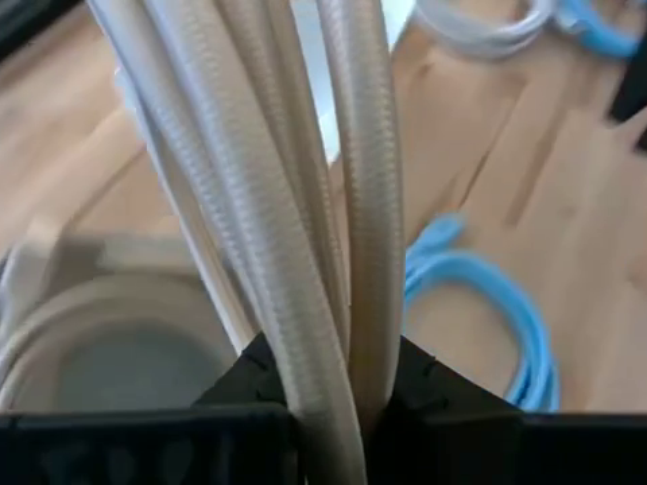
Input: I'd like the distance from the camera to the spot at pixel <623, 306>. [m]
Output: 0.339 m.
Input: By what amount is the spot at pixel <556, 257> deeper than the spot at pixel <278, 96>? [m]
Output: 0.283 m.
Input: how far is it the spot at pixel <623, 306> to the spot at pixel <302, 315>
[m]
Output: 0.360 m.
Input: Estimate the camera's range to the spot at pixel <588, 170>. [m]
Output: 0.391 m.
Input: Not the pixel distance, the real one: how far is the spot at pixel <588, 170> from the spot at pixel <278, 96>? [m]
Output: 0.405 m.
Input: Need depth of the spot at pixel <302, 315> from the camera. [m]
Output: 0.060 m.
Input: Between the spot at pixel <376, 109> and the spot at pixel <569, 365>, which is at greater depth?
Output: The spot at pixel <569, 365>.
Input: Please give distance of the spot at pixel <376, 109> from the spot at pixel <569, 365>. [m]
Output: 0.311 m.
